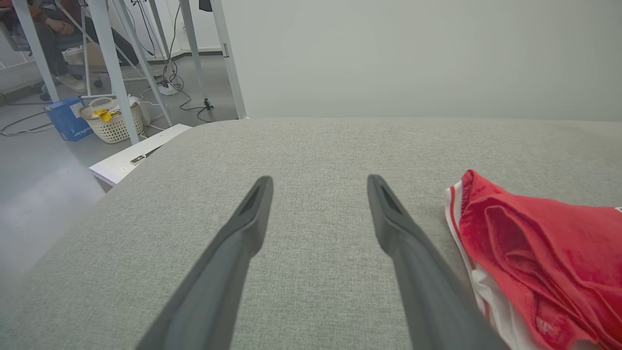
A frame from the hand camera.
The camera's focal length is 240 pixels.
For this image, determine the depth of the blue box at column 66, row 118. No need to be exact. Spell it out. one hundred eighteen centimetres
How far off is the garment at column 534, row 253 from whoever took this picture? No need to be exact. Spell it out. fourteen centimetres
From the viewpoint of this shot, is the basket at column 113, row 124 under 200 centimetres away? (Y/N) Y
Guess how far the surface at column 450, row 178 is from the lens. No need to be exact. Spell it out. twenty-six centimetres
What depth does the camera see the surface at column 466, row 43 at? No need to be exact. Spell it out. forty-seven centimetres
Depth estimate for the surface at column 227, row 173, please. No need to be exact. Spell it out. thirty centimetres
